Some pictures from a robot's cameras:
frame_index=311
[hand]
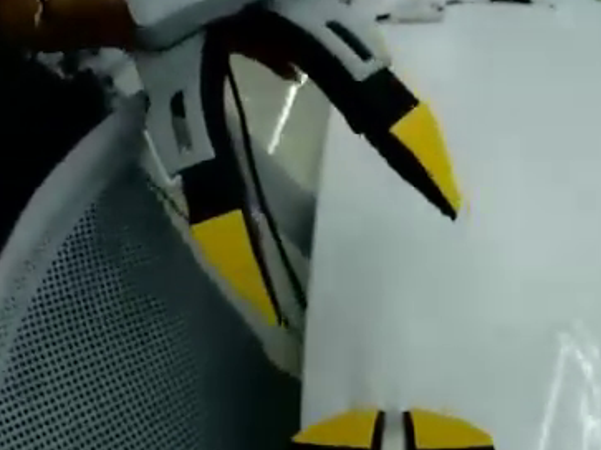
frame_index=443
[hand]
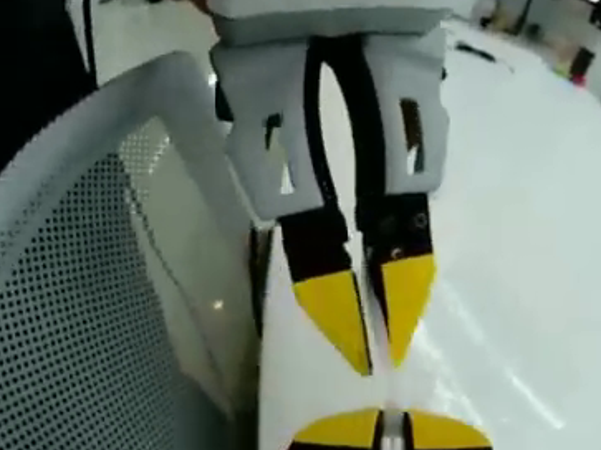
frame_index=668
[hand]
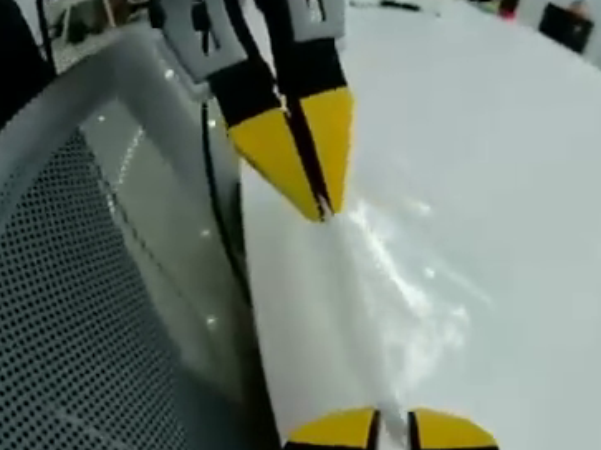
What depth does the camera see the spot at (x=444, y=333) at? Measured from the camera, the spot at (x=444, y=333) is 0.210 meters away.
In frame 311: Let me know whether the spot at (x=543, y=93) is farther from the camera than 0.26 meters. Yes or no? yes
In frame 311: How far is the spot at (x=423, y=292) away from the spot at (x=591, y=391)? Measured point to point, the spot at (x=423, y=292) and the spot at (x=591, y=391) are 0.124 meters apart.
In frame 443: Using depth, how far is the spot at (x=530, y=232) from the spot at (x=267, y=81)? The distance separating the spot at (x=530, y=232) and the spot at (x=267, y=81) is roughly 0.363 meters.
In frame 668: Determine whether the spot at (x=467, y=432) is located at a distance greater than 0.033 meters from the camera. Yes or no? yes
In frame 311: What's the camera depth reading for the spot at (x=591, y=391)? From the lens, the spot at (x=591, y=391) is about 0.124 meters away.
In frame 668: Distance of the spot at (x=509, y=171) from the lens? The range from the camera to the spot at (x=509, y=171) is 0.342 meters.
